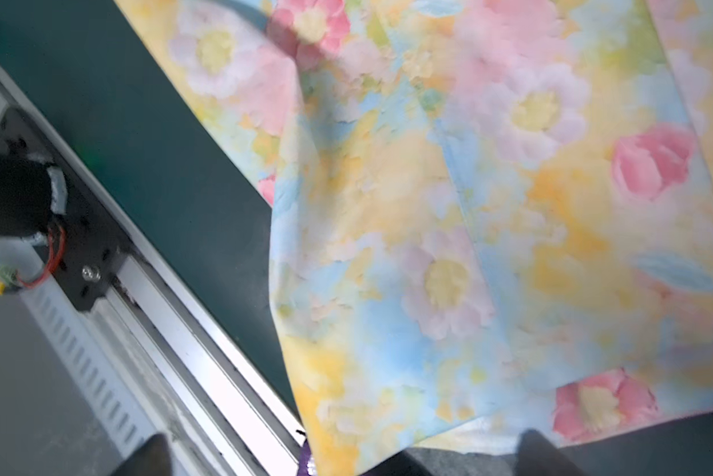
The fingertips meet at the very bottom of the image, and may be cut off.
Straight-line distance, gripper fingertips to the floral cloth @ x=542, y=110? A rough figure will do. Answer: 16 centimetres in a straight line.
